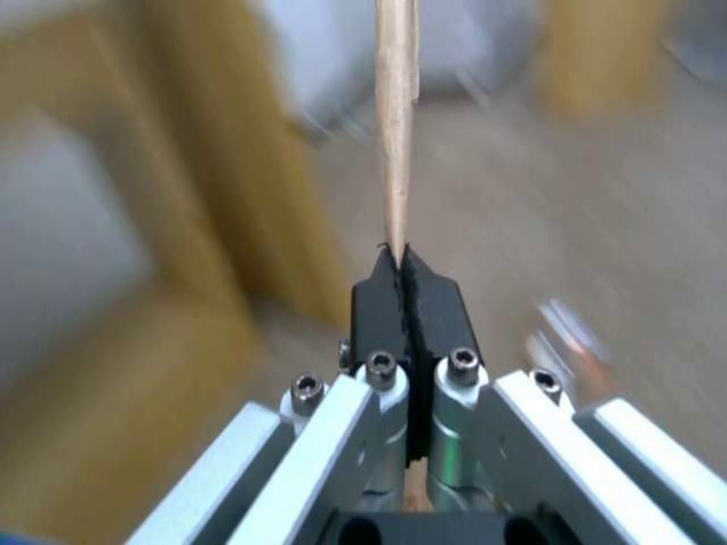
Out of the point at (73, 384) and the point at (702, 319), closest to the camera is the point at (702, 319).
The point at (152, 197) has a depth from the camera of 24.6 in.
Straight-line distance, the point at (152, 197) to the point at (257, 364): 11.2 in.
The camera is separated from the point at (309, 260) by 24.4 in.
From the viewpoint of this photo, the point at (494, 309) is 23.5 in away.
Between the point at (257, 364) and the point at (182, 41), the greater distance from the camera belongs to the point at (257, 364).
